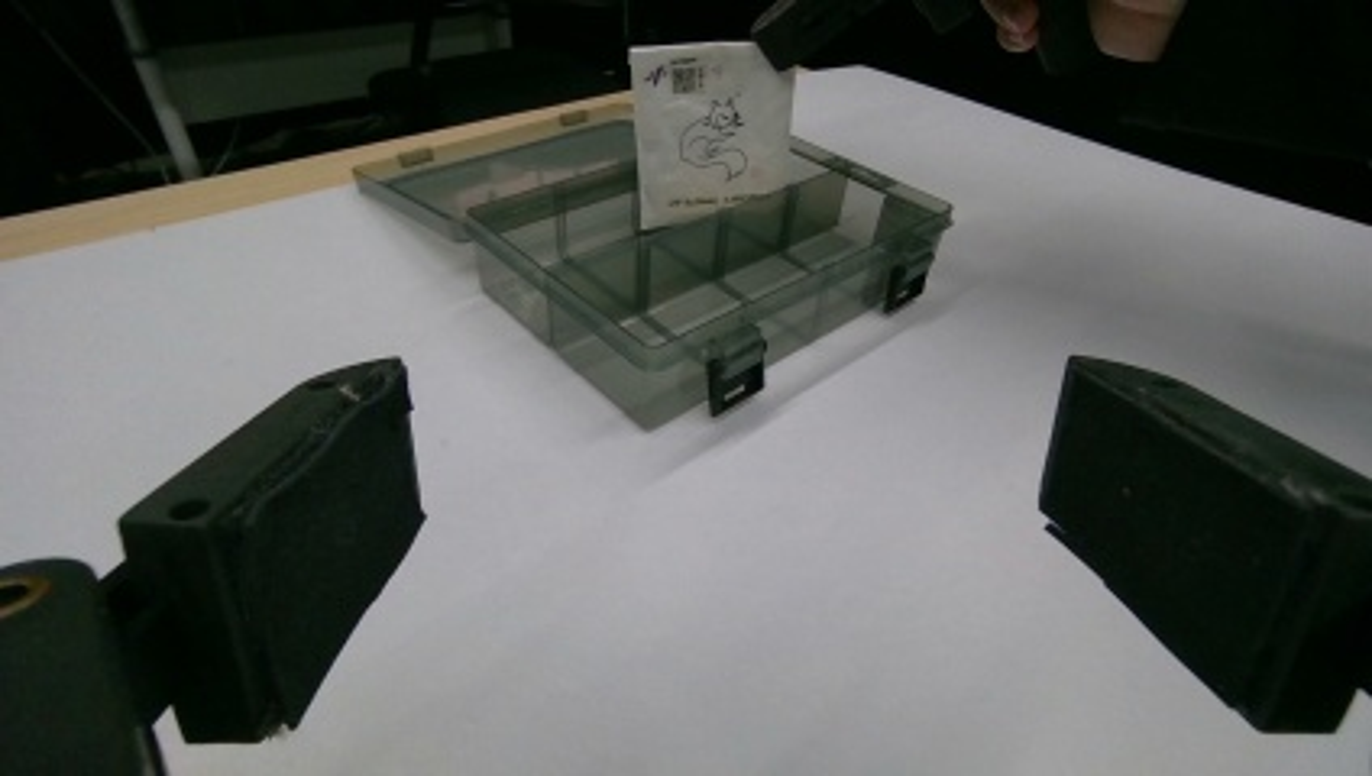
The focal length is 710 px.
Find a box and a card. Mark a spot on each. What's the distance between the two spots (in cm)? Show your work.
Box: pixel (713, 273), depth ~ 34.7 cm
Card: pixel (713, 134), depth ~ 33.7 cm
Difference in the image plane ~ 6.5 cm
Depth difference = 34.7 - 33.7 = 1.0 cm
Straight-line distance = sqrt(difference in the image plane**2 + depth difference**2) = sqrt(6.5**2 + 1.0**2) = 6.6 cm
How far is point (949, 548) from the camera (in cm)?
23.6
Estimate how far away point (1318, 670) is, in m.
0.07
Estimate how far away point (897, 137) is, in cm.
53.4
